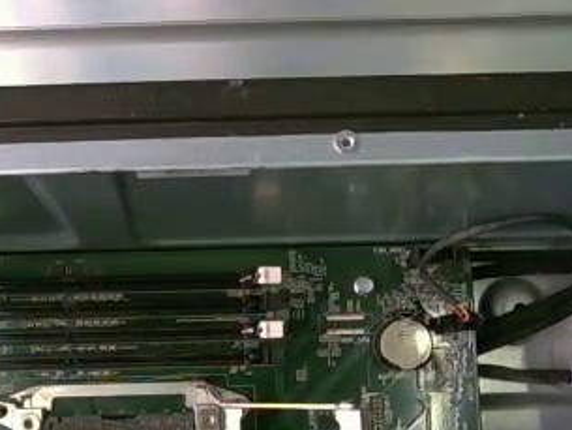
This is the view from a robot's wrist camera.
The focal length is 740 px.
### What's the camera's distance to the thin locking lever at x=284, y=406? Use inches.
The thin locking lever at x=284, y=406 sits about 11.4 inches away.

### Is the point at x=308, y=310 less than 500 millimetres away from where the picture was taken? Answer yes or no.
yes

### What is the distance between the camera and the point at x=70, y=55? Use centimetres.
It's 32.8 centimetres away.

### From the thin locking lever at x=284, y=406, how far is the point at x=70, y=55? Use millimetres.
About 178 millimetres apart.

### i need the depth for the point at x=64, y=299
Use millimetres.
286 millimetres or so.

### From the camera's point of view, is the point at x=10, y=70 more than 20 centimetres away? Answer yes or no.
yes

